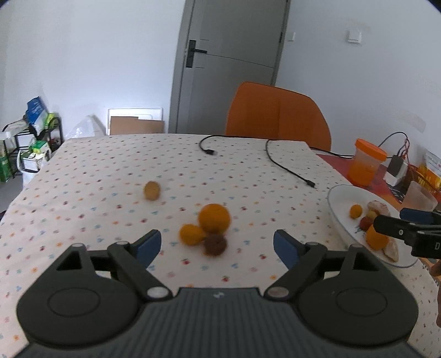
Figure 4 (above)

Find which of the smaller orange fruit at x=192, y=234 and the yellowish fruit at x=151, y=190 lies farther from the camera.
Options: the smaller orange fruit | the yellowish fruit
the yellowish fruit
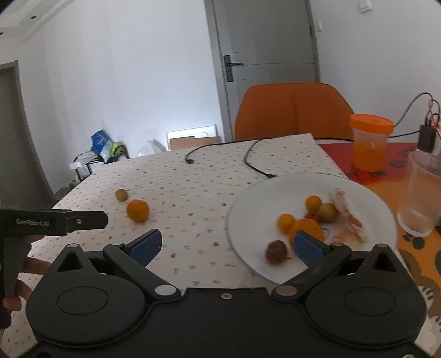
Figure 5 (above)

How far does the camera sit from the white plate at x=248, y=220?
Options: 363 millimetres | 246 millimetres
246 millimetres
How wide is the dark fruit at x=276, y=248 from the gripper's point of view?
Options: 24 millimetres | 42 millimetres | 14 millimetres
24 millimetres
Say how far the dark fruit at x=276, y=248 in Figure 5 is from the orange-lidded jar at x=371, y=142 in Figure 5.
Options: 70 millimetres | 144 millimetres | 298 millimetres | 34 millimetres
298 millimetres
